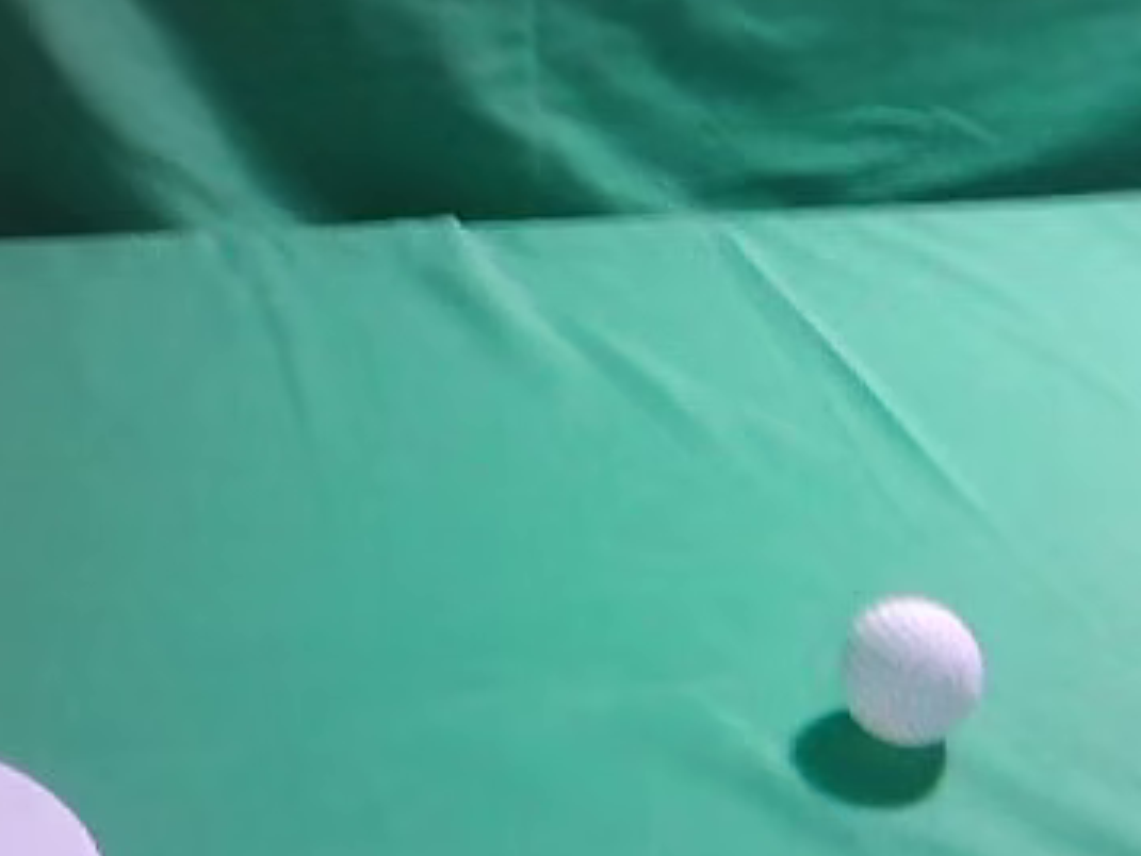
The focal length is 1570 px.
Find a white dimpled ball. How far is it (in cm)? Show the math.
Location: (915, 659)
Edge pixels: (914, 598), (914, 745)
Size in pixels = 745 - 598 = 147 px
Real size ~ 4.0 cm
Depth = focal length * real size / size in pixels = 1570 * 4.0 / 147 = 42.7 cm
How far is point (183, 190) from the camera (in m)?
0.710
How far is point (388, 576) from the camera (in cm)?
49.2
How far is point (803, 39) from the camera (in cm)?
77.3
